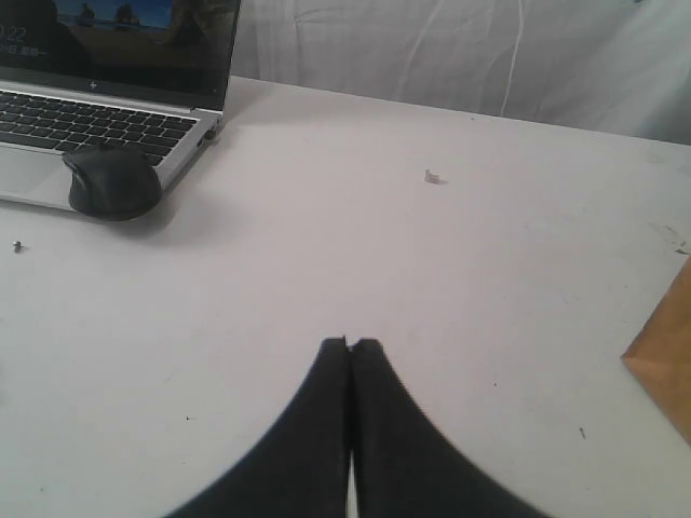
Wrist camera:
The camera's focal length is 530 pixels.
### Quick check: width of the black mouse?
roughly 6.8 centimetres

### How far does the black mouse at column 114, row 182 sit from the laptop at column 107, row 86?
roughly 25.0 centimetres

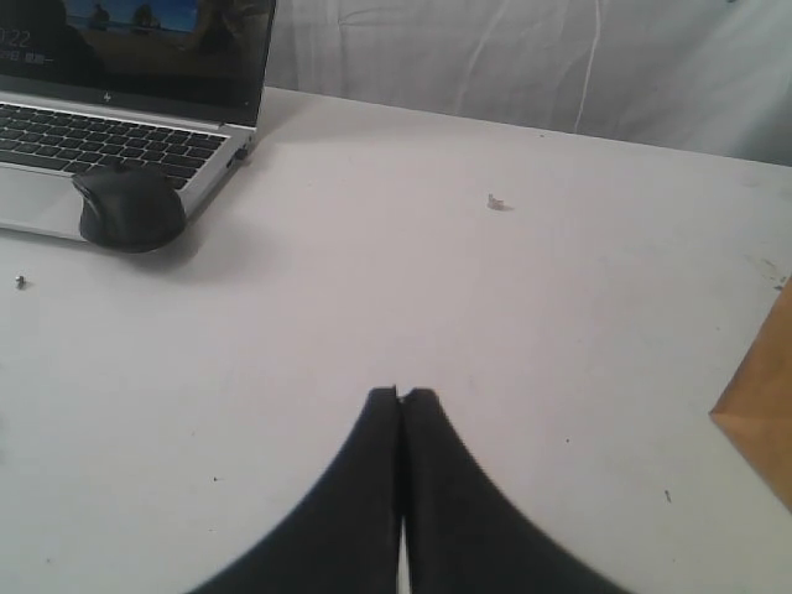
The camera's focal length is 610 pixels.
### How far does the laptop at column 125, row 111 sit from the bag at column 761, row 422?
roughly 58.7 centimetres

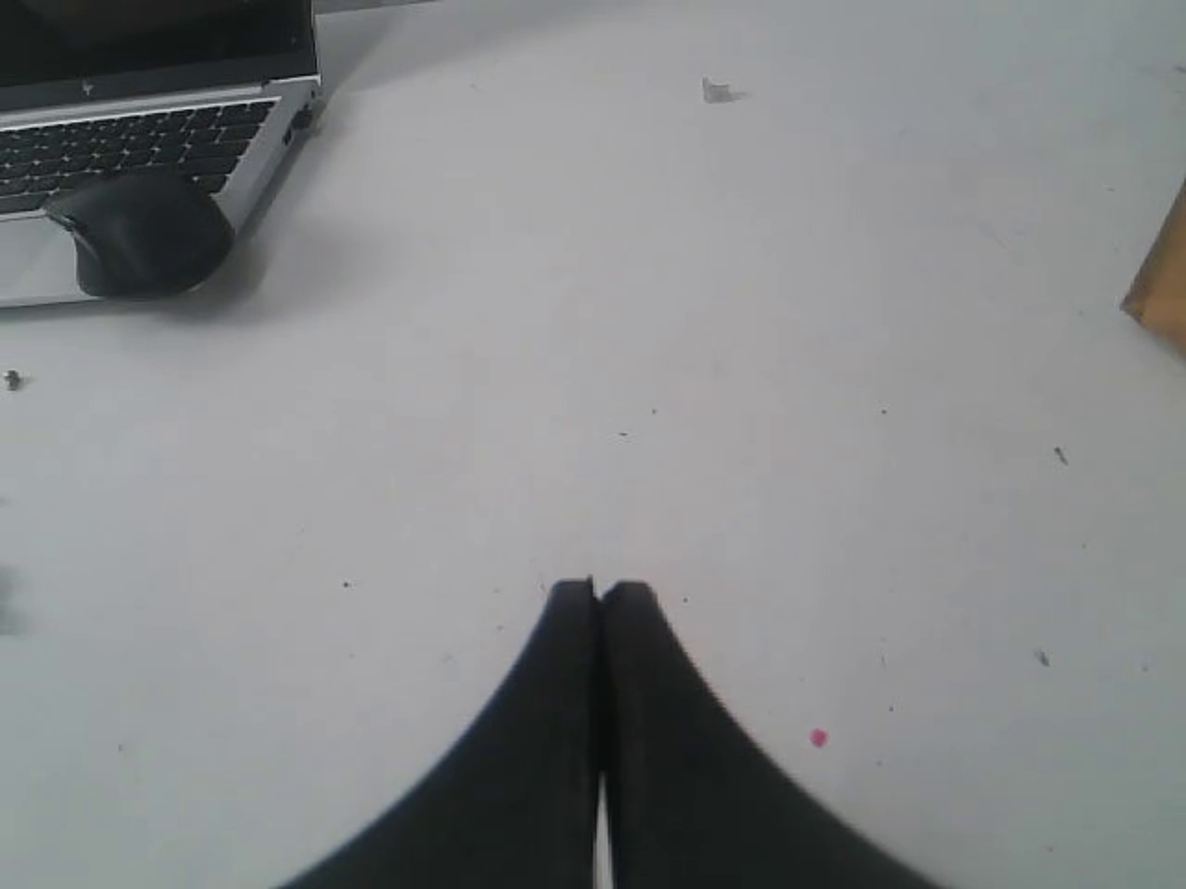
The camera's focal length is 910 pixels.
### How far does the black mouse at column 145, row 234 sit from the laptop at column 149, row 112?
roughly 19.4 centimetres

